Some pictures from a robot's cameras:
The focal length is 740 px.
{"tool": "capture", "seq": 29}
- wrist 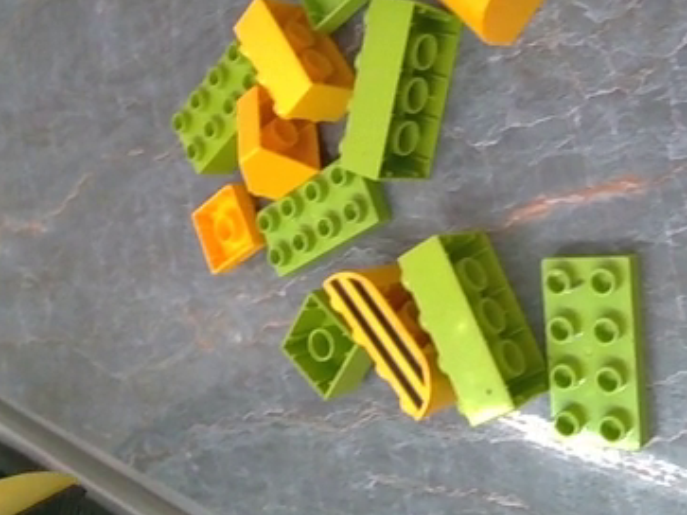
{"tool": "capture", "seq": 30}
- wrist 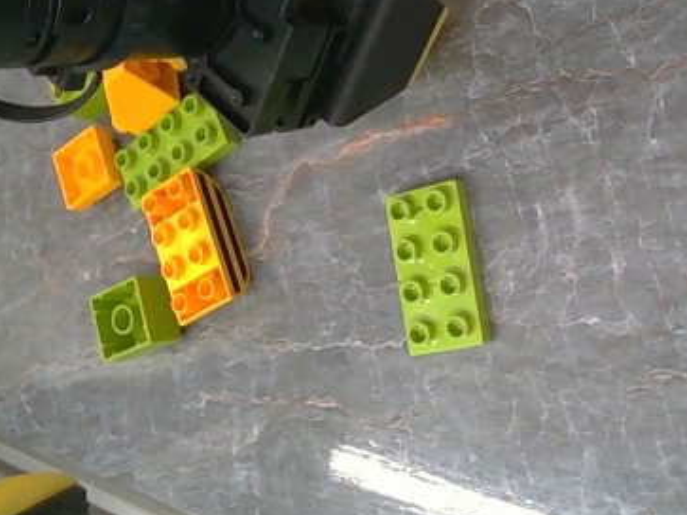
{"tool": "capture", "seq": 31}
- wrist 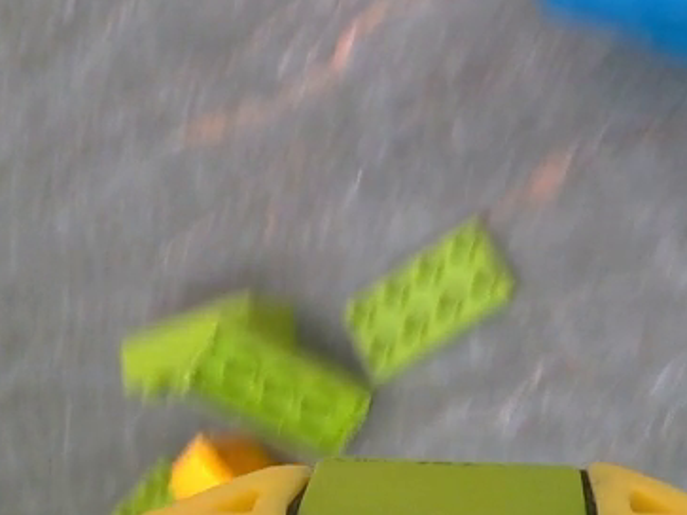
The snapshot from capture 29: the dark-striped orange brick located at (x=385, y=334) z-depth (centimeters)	26.7
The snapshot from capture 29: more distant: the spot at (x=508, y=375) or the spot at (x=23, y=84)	spot at (x=23, y=84)
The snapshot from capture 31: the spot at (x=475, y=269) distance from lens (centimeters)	27.4
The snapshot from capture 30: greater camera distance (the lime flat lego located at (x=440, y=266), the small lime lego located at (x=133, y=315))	small lime lego
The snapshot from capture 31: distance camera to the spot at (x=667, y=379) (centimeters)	24.5
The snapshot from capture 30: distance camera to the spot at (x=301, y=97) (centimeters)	24.4
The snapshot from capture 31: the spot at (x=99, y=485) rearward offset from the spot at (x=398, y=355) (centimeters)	6.7
